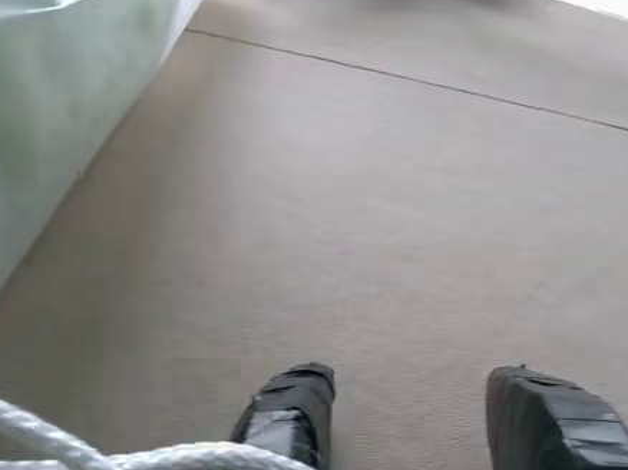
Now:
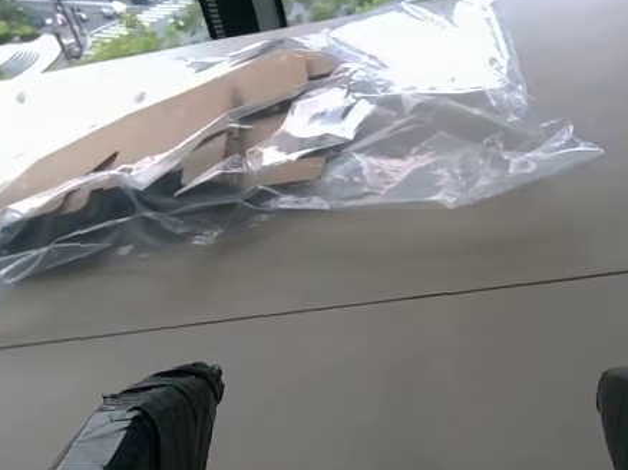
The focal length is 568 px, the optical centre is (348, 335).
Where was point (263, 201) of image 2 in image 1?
out of view
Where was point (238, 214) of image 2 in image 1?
out of view
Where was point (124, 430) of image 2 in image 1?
on the gripper
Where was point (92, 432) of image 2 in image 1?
on the gripper
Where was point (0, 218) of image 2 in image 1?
out of view
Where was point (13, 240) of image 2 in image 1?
out of view
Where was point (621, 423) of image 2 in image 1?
on the gripper
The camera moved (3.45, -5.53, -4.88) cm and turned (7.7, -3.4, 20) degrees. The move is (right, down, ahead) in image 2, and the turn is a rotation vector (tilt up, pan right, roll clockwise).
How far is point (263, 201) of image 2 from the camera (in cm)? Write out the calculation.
In image 1: out of view, so can't triangulate
Depth by eye ≈ 29.8 cm
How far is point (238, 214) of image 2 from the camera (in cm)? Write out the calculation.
In image 1: out of view, so can't triangulate
Depth by eye ≈ 29.9 cm
